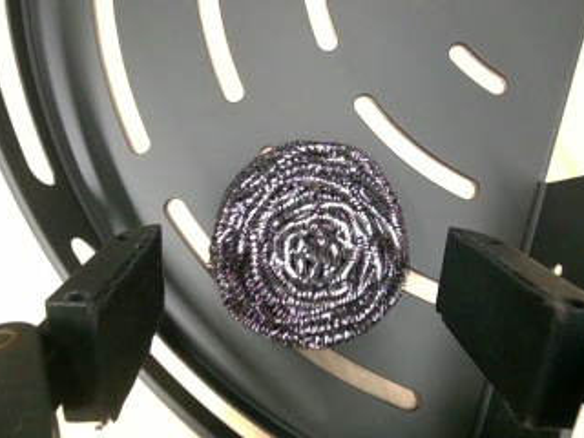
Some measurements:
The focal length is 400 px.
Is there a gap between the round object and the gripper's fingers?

Yes, neither finger is touching the round object.

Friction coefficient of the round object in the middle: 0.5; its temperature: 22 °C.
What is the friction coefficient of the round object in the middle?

Its friction coefficient is 0.5.

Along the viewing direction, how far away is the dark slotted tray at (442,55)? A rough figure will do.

6 in

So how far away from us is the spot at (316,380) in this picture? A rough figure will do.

6 in

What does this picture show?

A shiny metal scourer sits on a dark slotted surface, with black gripper fingers at the left and right edges.

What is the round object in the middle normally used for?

Scrubbing pots and pans

